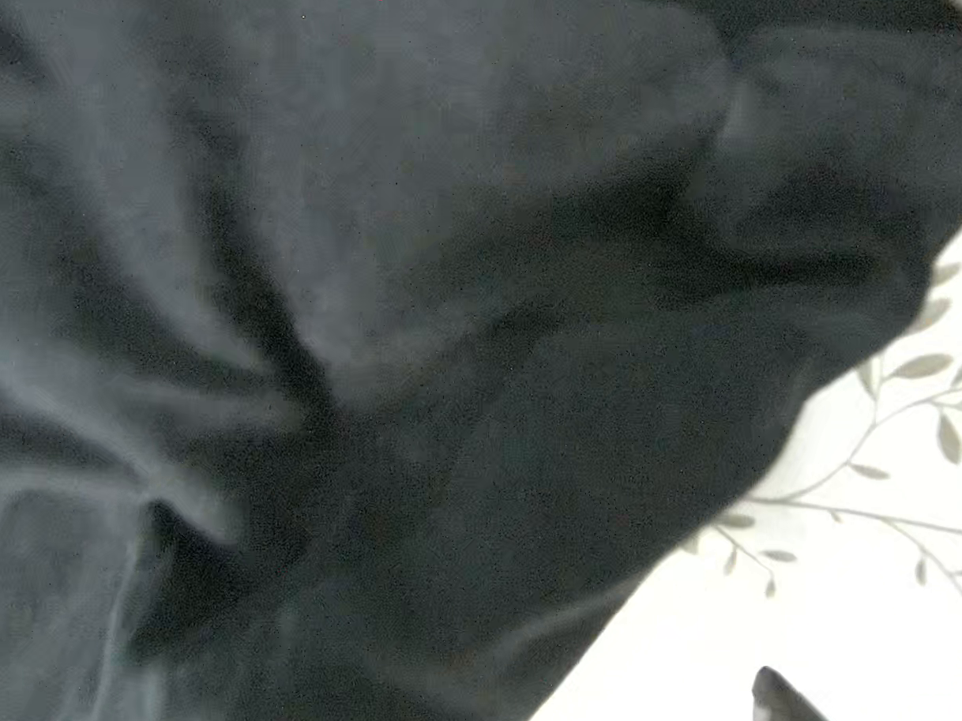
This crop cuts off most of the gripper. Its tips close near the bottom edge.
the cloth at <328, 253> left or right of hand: left
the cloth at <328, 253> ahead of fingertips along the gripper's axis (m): 0.030
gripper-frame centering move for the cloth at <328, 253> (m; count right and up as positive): [-0.037, 0.067]
